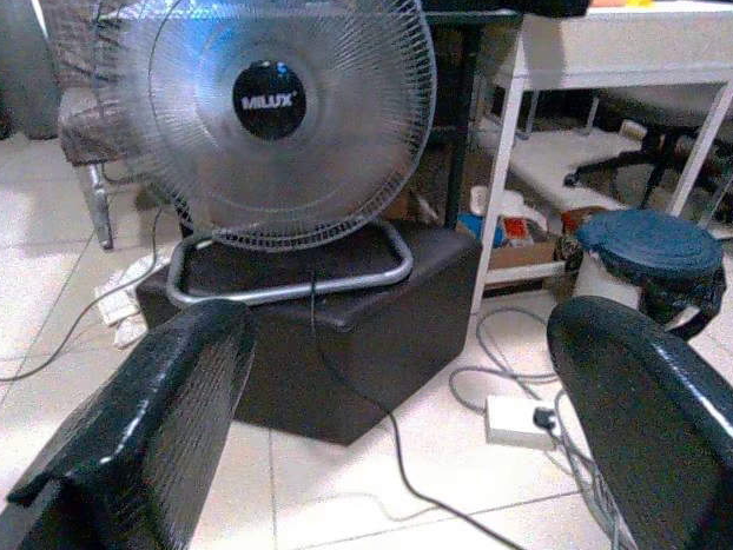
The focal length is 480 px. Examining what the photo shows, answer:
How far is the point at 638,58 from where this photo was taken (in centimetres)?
102.1

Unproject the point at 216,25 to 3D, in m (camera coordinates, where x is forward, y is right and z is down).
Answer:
(0.628, -0.194, -0.324)

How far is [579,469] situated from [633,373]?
98.3 cm

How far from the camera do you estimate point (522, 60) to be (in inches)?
37.55

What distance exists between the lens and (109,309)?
124.7cm

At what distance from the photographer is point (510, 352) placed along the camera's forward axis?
1.175 meters

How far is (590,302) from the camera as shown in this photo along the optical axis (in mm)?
96

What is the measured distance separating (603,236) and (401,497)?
2.214ft

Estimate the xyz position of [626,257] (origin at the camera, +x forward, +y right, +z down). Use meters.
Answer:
(0.978, 0.526, -0.035)

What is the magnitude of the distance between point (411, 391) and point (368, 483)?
22.9cm

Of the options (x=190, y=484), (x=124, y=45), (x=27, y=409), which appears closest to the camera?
(x=190, y=484)

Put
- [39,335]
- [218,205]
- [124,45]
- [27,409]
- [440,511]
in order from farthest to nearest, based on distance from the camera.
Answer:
[39,335] > [27,409] > [440,511] > [218,205] > [124,45]

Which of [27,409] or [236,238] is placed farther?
[27,409]

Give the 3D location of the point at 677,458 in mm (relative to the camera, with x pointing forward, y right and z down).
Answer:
(66, 43, 25)

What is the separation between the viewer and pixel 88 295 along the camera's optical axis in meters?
1.314

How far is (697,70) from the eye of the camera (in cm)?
106.9

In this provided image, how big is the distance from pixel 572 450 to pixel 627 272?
37.3cm

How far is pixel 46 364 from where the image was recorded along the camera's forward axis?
1111mm

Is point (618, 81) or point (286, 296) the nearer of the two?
point (286, 296)

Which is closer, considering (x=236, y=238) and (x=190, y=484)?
(x=190, y=484)

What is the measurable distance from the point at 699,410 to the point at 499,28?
3.504ft

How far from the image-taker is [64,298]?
1.302 m

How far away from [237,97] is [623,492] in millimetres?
665
